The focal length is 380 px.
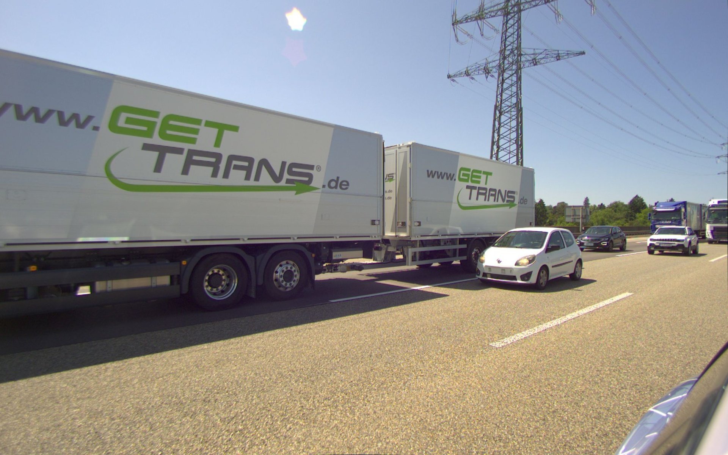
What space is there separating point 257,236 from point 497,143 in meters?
79.1

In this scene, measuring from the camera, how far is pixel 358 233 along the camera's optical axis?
8630mm

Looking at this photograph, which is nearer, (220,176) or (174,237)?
(174,237)

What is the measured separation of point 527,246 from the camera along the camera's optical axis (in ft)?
31.0

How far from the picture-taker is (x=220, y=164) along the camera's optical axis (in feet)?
21.6

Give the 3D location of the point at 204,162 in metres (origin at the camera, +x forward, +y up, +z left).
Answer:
(6.41, 1.00, 2.63)

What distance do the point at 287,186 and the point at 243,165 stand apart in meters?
0.97

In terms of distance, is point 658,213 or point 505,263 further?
point 658,213

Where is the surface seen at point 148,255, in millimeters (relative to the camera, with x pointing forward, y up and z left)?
(6397, -530, 3573)

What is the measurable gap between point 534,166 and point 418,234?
730cm

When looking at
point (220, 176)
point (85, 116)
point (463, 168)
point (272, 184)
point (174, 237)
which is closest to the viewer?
point (85, 116)

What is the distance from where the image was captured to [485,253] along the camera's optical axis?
9.88 metres

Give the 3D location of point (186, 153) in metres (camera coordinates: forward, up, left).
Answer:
(6.22, 1.10, 2.85)

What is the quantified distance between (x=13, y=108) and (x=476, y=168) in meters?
10.8

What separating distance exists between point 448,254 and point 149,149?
9.65m

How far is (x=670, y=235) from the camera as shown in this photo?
64.7 ft

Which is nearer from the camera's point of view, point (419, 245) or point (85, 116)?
point (85, 116)

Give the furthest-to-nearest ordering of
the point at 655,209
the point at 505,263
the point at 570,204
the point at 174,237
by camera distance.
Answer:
the point at 570,204 → the point at 655,209 → the point at 505,263 → the point at 174,237

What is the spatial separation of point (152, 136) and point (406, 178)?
6043mm

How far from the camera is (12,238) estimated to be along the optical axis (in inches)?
190

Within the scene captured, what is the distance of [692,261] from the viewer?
15.5 meters

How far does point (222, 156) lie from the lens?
21.7 feet

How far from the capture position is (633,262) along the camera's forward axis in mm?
15227
